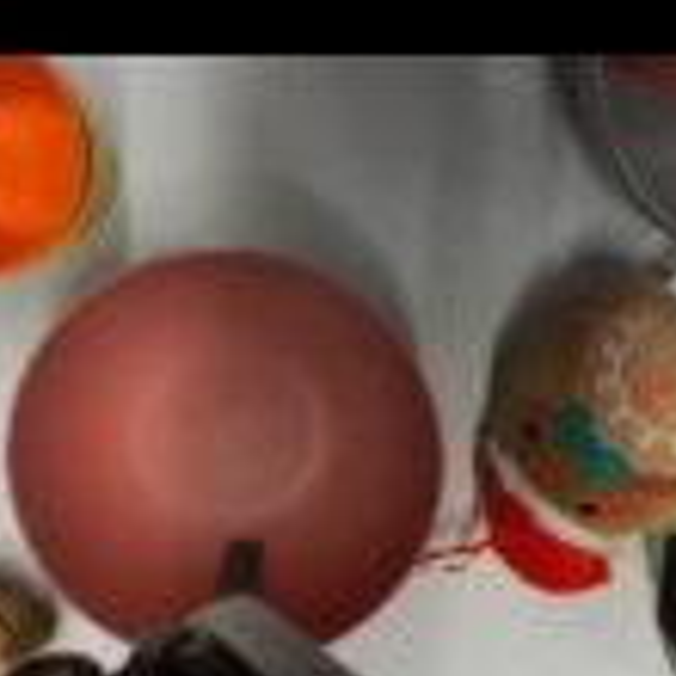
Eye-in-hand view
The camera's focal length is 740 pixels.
- please estimate depth for the point at column 101, row 500
I need it in centimetres. Answer in JSON.
- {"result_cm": 32.5}
- Which is further off, the point at column 27, row 519 or the point at column 181, row 476? Answer in JSON.
- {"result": "point at column 181, row 476"}
- If you stretched a string from the point at column 433, row 95 straight to the point at column 101, row 500, how long would it be? I need it in centimetres. Answer in JSON.
- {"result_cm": 23.1}
- Please tell me the depth of the point at column 15, row 470 as seen from the camera. I need it in centimetres. Answer in JSON.
- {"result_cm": 28.8}
- the camera and the point at column 550, row 181 less than 70 centimetres apart? Answer in JSON.
- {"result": true}
- Now find how far the point at column 15, row 470 is from the point at column 550, row 181. I need it in centimetres. Answer in JSON.
- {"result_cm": 26.2}
- Depth estimate for the point at column 433, row 95, please. I need it in centimetres. Answer in JSON.
- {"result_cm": 34.4}
- Is the point at column 543, row 629 more distant from the camera than 74 centimetres? Answer in JSON.
- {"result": false}
